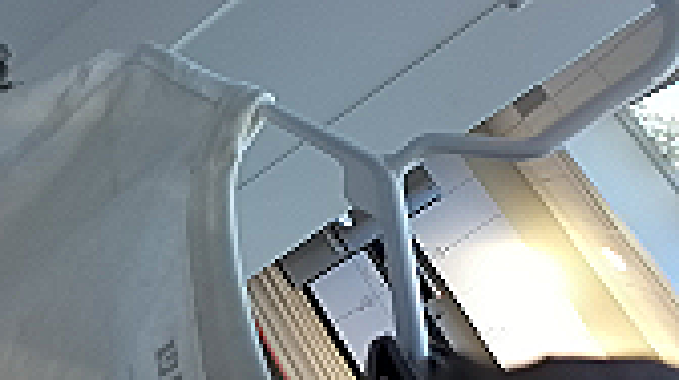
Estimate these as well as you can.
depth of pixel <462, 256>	369.3cm.
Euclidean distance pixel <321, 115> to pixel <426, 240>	346.4cm.
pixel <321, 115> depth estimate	44.0cm.
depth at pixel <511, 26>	40.5cm.
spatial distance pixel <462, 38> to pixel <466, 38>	0.4cm.
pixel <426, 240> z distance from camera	372.8cm.
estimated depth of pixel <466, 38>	41.0cm.
